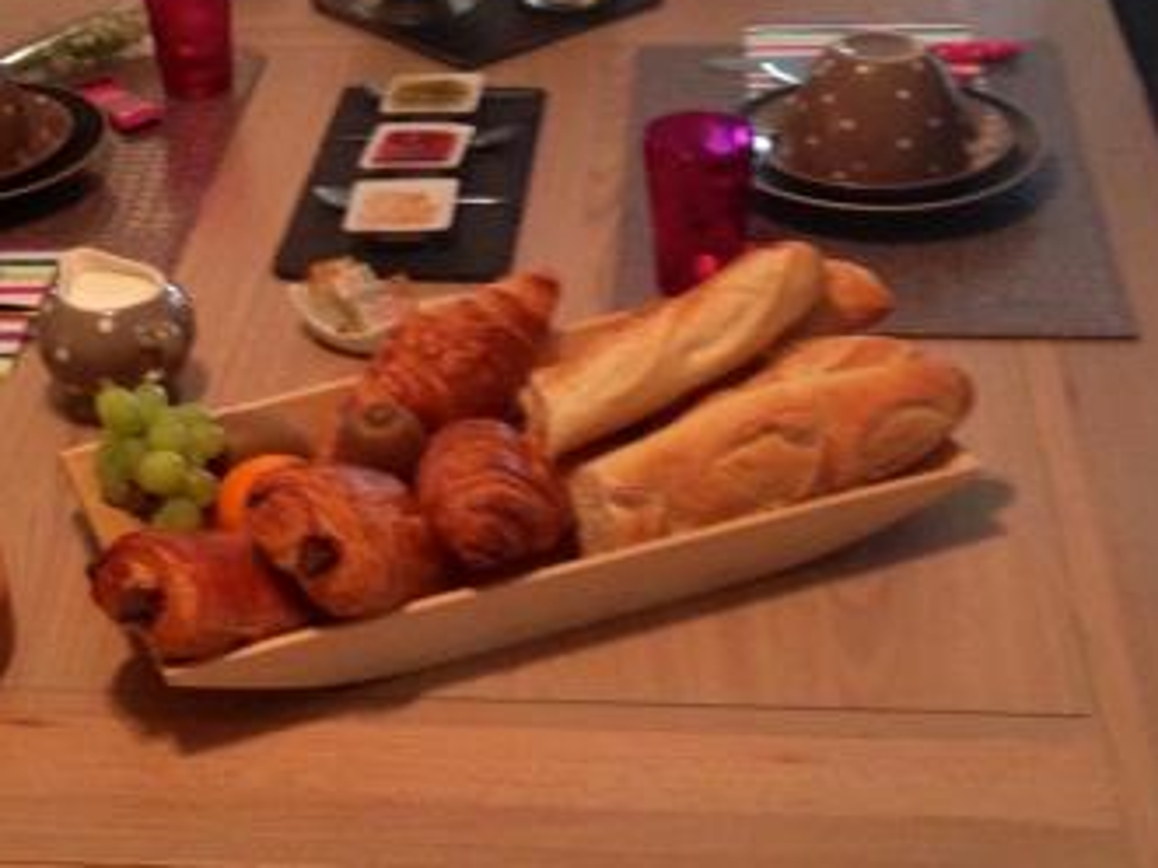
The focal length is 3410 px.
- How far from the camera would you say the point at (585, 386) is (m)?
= 2.197
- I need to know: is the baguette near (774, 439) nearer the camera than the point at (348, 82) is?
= yes
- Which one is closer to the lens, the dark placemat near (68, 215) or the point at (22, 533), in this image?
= point at (22, 533)
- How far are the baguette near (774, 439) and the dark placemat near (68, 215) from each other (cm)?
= 73.1
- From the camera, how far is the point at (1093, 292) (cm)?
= 246.0
